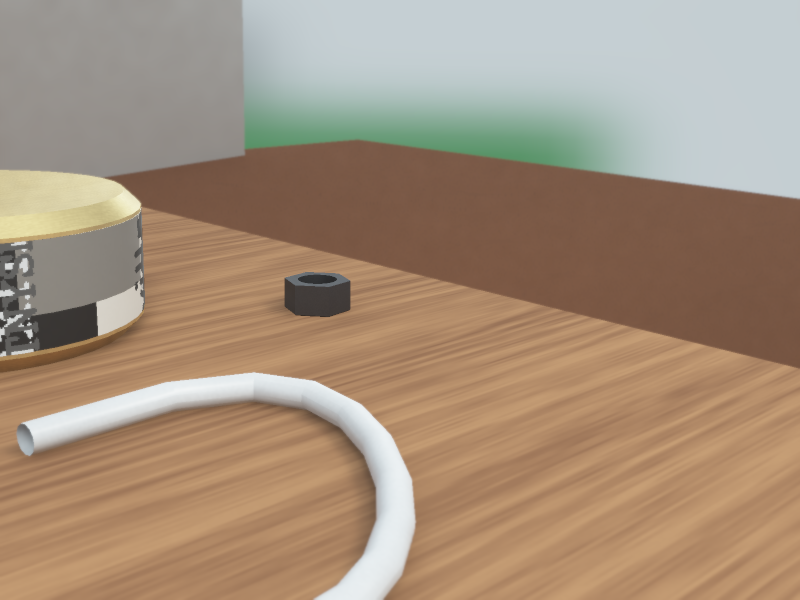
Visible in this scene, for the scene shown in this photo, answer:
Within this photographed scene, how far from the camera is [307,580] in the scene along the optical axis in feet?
0.501

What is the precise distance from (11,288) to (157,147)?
4.942 metres

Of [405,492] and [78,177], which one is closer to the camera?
[405,492]

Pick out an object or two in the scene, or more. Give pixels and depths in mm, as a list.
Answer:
- nut (317, 294): 286 mm

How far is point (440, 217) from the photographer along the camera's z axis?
3946mm

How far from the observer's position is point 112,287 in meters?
0.252

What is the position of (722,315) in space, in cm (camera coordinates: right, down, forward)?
(81.5, 3.9, 269.0)

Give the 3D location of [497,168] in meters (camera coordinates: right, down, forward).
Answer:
(0.486, -0.656, 5.308)

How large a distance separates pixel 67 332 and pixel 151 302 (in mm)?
58

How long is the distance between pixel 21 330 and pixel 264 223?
355.4cm

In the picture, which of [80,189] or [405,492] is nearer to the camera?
[405,492]

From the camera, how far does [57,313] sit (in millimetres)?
238

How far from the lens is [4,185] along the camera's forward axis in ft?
0.890

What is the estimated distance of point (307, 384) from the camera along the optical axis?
0.217 metres

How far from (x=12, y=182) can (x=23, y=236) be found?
53 millimetres

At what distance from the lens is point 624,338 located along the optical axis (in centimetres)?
27.4

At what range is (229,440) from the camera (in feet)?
0.664
